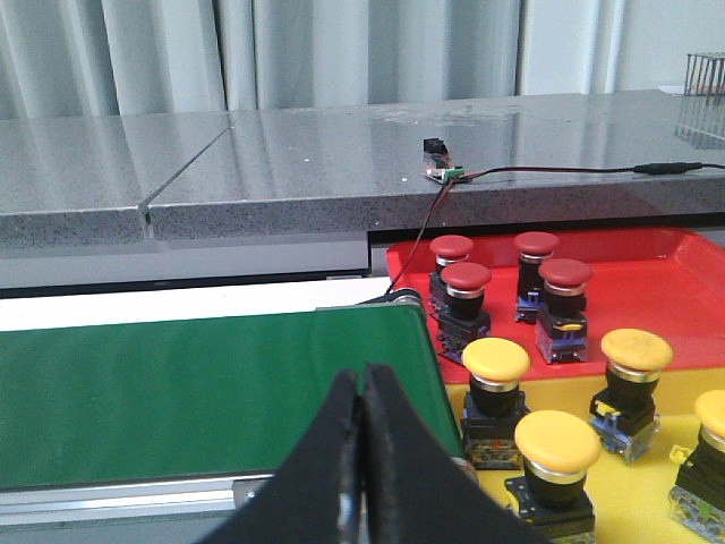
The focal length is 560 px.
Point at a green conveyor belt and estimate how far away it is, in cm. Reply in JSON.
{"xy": [199, 397], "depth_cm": 31.7}
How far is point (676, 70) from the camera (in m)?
1.15
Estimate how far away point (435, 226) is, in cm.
57.0
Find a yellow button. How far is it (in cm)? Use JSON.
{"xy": [552, 439], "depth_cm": 26.2}
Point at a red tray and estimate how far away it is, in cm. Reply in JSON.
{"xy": [658, 282], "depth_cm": 55.2}
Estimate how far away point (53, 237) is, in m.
0.56
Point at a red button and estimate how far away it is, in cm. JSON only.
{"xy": [465, 277], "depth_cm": 42.0}
